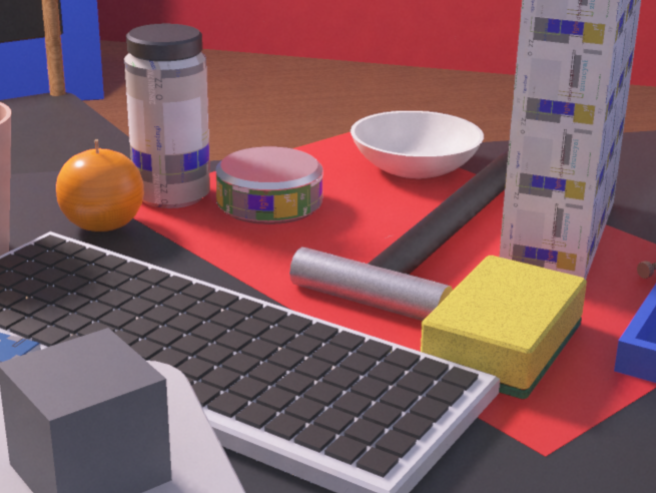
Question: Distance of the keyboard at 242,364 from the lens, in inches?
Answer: 25.8 inches

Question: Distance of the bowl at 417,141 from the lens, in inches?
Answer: 39.9 inches

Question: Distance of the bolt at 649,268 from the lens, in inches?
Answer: 31.2 inches

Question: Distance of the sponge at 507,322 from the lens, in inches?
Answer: 26.4 inches

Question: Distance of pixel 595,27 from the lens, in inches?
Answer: 27.8 inches

